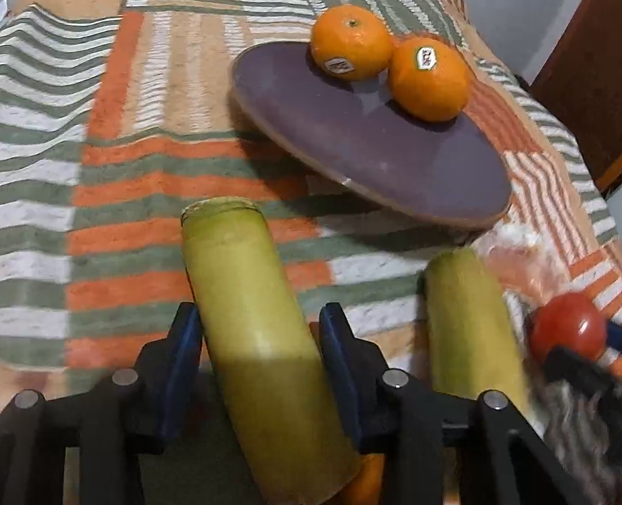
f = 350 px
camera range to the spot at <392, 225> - 17.7 cm
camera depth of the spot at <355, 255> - 16.2 cm
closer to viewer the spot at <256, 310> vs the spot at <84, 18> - the spot at <256, 310>
